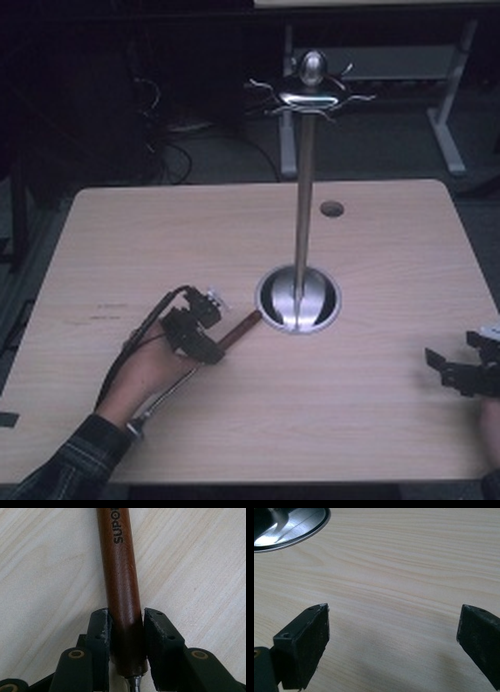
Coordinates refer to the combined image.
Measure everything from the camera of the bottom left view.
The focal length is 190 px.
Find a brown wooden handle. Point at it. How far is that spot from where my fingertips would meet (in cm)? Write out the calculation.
Where the fingertips would meet: at (126, 625), depth ≈ 11.4 cm
Brown wooden handle: at (121, 573), depth ≈ 8.7 cm
Forward = object depth − fingertip depth = 8.7 − 11.4 = -2.7 cm
Right of the fingertips ≈ -0.4 cm
Down from the fingertips ≈ -2.5 cm
Total distance = √(forward² + right² + down²) = √((-2.7)² + (-0.4)² + (-2.5)²) = 3.7 cm
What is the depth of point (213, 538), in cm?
11.8
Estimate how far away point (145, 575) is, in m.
0.115
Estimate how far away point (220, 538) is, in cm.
11.8
